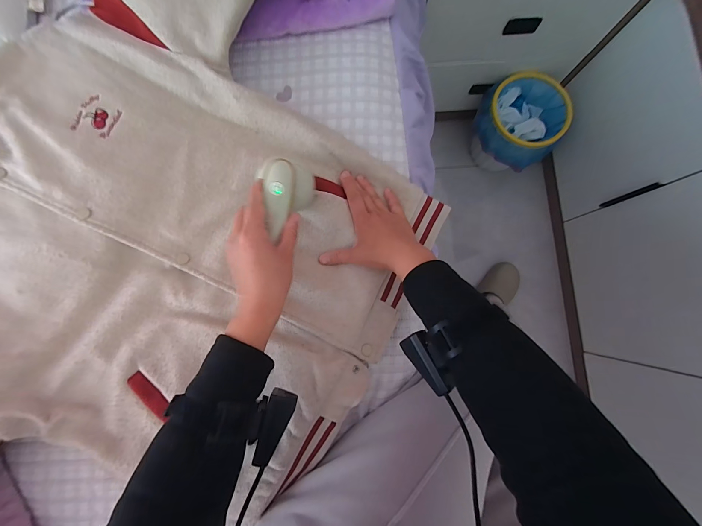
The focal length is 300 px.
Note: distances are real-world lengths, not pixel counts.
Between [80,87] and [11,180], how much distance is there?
0.485ft

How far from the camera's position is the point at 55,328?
15.23 inches

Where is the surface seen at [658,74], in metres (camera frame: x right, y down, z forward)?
(0.689, -0.424, 0.664)

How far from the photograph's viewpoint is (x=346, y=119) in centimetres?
44.3

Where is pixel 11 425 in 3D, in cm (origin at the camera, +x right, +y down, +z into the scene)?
(-39.3, 18.9, 34.3)

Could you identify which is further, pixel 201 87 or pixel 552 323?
pixel 552 323

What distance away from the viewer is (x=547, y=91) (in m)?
0.858

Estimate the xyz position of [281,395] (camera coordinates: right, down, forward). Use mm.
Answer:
(-75, 143, 317)

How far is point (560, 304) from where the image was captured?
1.006 metres

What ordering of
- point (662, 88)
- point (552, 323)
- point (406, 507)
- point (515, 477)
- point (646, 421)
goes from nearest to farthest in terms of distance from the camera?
point (515, 477) < point (406, 507) < point (662, 88) < point (646, 421) < point (552, 323)

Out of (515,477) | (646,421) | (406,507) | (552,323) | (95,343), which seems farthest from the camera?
(552,323)

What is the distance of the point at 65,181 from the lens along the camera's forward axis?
1.231 feet

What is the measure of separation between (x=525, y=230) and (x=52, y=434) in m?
1.247

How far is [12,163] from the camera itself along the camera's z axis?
37.8 cm

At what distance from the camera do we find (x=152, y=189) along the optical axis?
391 mm

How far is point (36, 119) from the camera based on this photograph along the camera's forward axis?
1.235 ft

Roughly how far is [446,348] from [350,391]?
164 mm

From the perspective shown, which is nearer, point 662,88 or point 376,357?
point 376,357

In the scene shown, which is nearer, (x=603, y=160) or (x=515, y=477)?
(x=515, y=477)

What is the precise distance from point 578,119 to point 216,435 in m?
1.165

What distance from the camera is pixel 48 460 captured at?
1.298 ft

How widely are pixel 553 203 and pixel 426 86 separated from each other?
0.754 m

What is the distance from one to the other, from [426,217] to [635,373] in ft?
2.511
